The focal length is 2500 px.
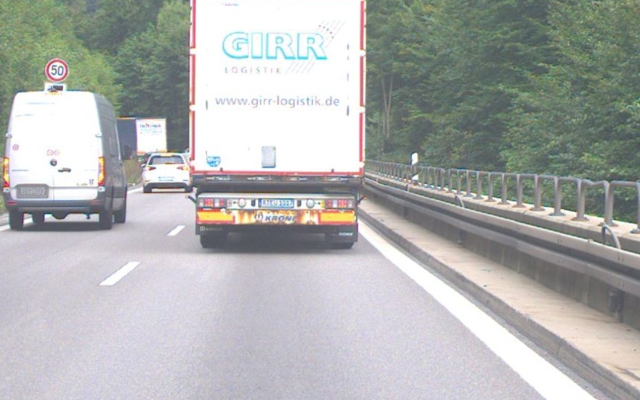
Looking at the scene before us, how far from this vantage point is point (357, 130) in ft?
116

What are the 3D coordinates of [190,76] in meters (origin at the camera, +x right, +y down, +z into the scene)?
(-1.84, -1.73, 35.40)

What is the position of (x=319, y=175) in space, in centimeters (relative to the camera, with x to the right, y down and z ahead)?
(-1, -35, 3545)

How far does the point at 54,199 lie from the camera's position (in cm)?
4593

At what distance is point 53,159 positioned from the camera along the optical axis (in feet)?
151

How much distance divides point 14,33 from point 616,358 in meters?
56.6

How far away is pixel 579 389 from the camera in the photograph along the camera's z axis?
1589cm

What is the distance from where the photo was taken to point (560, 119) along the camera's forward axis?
74498 mm

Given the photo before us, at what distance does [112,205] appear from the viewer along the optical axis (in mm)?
45667

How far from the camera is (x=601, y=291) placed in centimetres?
2269

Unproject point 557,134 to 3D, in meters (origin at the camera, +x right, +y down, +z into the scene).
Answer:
(7.13, -1.94, 74.74)

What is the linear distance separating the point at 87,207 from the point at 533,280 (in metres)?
20.3

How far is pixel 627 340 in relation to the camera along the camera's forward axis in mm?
18315

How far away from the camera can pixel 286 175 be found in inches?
1395
